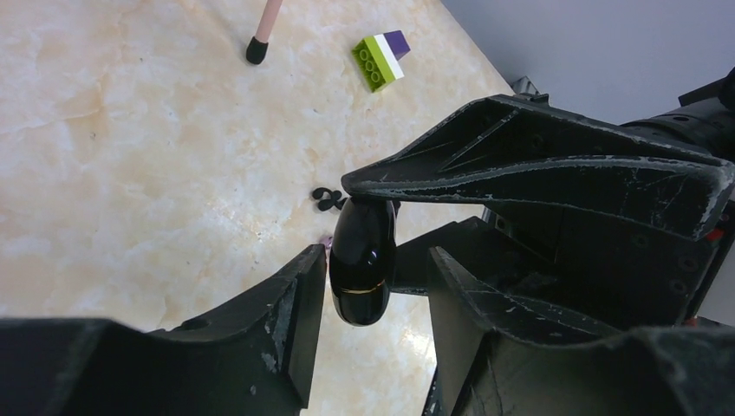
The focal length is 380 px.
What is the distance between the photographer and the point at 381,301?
14.3 cm

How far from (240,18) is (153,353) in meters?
0.454

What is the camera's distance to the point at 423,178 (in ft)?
0.476

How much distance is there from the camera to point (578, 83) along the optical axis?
75.1 cm

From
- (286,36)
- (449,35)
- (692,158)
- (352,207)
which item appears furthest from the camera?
(449,35)

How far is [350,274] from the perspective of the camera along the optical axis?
0.133 m

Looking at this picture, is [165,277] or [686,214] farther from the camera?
[165,277]

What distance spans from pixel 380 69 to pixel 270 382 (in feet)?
1.526

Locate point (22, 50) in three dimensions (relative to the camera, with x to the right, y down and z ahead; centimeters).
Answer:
(-27.7, -12.4, 29.3)

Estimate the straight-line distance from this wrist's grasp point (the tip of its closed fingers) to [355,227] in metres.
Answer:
0.016

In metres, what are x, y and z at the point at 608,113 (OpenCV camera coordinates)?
(0.494, -0.197, 0.779)

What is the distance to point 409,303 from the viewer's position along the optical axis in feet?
1.534

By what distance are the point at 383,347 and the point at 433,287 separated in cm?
33.3

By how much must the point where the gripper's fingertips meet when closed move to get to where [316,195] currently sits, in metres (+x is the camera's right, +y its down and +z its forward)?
(-0.063, -0.033, 0.267)

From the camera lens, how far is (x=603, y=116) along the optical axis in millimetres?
789

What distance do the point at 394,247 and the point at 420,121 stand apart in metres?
0.436

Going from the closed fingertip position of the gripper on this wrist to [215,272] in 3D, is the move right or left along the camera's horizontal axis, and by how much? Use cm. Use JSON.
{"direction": "left", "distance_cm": 14.5}

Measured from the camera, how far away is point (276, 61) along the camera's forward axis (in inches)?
16.95

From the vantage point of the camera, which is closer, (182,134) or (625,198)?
(625,198)

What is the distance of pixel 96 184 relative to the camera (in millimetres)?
302

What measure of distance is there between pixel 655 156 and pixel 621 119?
31.99 inches

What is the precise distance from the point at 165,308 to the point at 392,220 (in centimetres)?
25.5

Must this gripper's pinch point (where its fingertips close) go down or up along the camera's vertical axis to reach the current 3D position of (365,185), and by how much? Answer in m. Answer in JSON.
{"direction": "up", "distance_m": 0.028}

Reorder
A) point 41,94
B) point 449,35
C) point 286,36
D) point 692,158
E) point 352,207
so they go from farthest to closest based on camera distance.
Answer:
point 449,35, point 286,36, point 41,94, point 352,207, point 692,158

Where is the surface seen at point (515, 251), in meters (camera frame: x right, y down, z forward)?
(0.068, 0.021, 0.180)

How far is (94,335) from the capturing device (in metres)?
0.034

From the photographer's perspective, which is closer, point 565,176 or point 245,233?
point 565,176
